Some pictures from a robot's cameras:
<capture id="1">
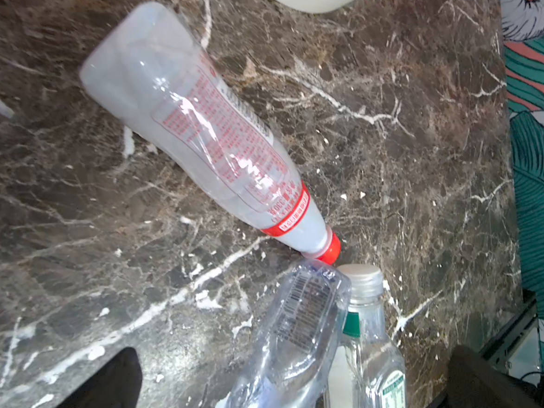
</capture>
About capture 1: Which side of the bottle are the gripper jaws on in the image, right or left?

Right.

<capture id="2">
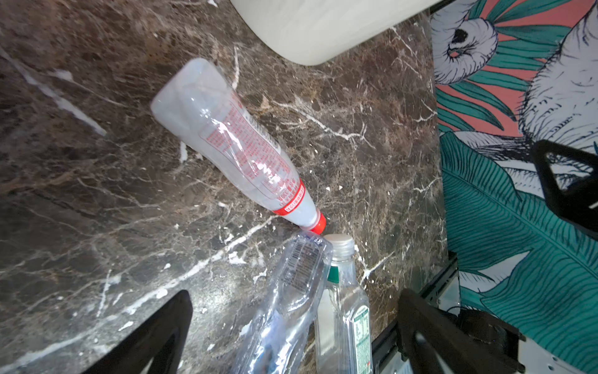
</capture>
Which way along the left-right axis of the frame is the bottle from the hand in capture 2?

Left.

